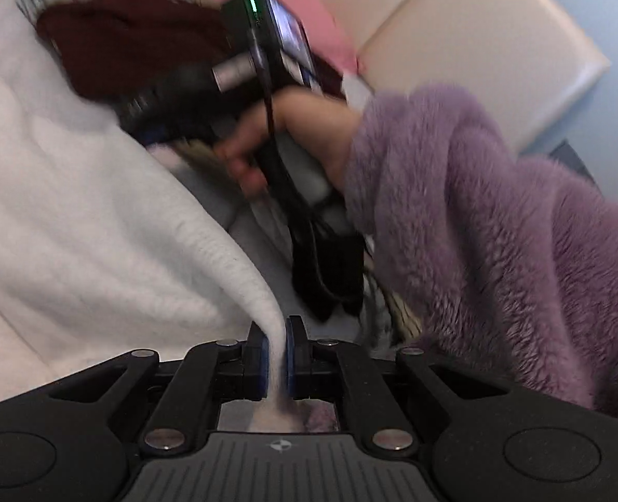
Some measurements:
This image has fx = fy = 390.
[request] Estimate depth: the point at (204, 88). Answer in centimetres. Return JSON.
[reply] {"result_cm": 22.1}
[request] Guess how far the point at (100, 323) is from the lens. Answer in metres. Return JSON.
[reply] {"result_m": 0.188}
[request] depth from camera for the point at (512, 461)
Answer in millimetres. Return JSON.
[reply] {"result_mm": 53}
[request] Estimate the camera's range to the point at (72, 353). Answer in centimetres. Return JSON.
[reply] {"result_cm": 19.1}
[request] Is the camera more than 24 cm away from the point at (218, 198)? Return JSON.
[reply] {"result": true}
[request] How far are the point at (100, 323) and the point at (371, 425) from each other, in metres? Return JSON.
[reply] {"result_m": 0.174}
